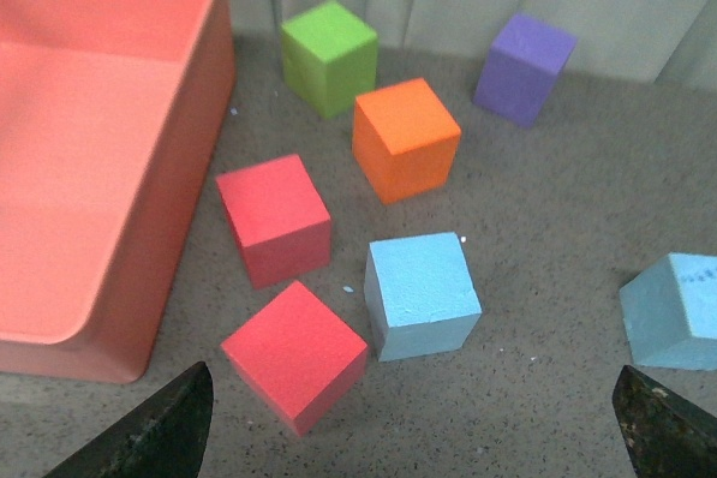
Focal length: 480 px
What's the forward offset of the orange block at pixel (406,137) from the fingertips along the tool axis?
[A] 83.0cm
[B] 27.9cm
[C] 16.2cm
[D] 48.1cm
[B] 27.9cm
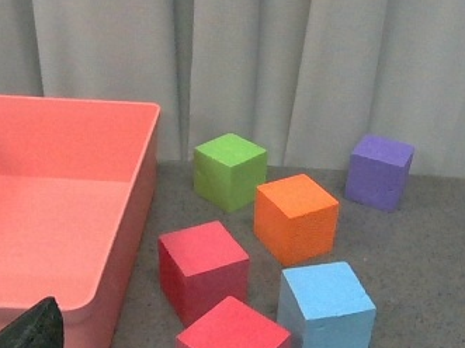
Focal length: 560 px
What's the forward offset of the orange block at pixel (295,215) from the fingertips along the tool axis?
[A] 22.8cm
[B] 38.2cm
[B] 38.2cm
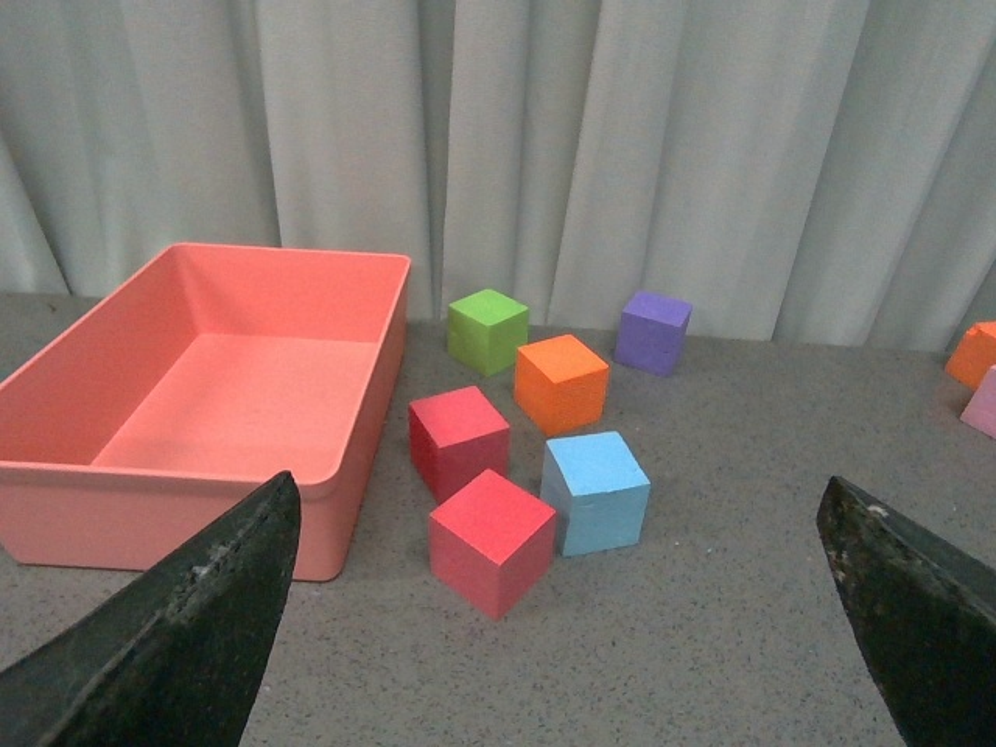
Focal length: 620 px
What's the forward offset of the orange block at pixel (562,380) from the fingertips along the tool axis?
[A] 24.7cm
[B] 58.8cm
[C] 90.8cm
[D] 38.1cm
[D] 38.1cm
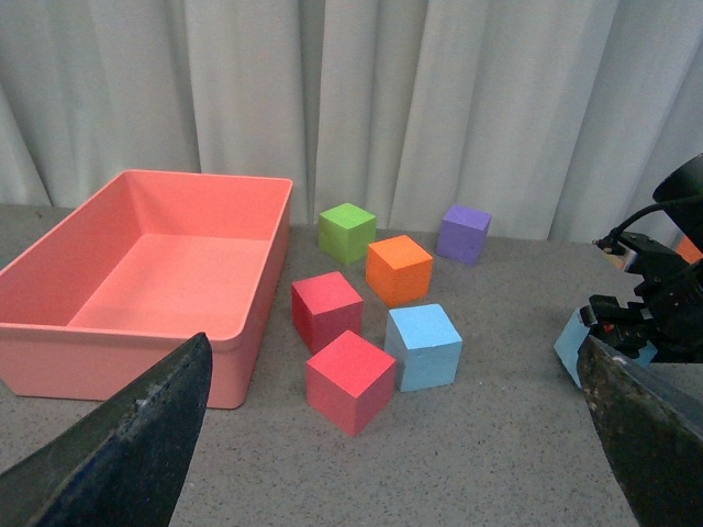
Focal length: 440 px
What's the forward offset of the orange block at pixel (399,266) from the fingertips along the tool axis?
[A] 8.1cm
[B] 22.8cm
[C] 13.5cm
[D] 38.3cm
[D] 38.3cm
